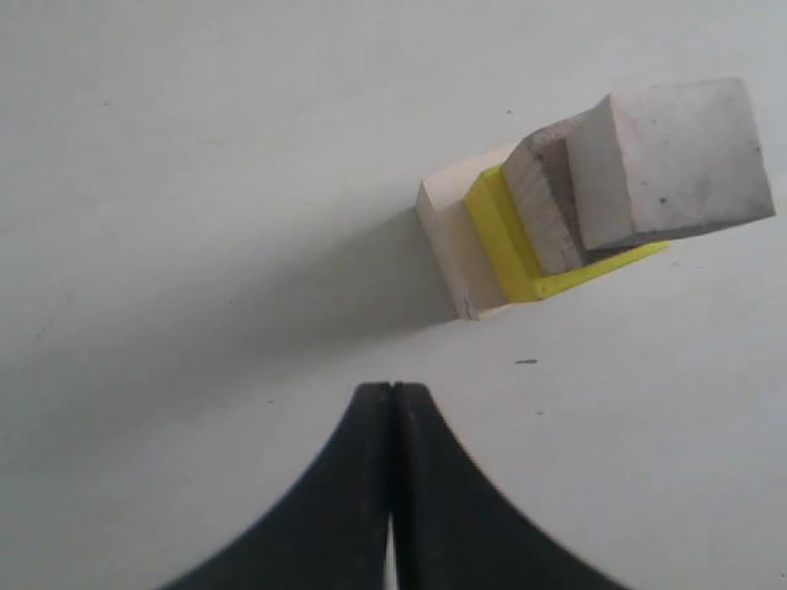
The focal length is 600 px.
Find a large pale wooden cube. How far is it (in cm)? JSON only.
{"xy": [665, 159], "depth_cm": 16.3}
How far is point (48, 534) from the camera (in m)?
0.375
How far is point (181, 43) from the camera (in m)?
0.399
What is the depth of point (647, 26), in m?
0.402
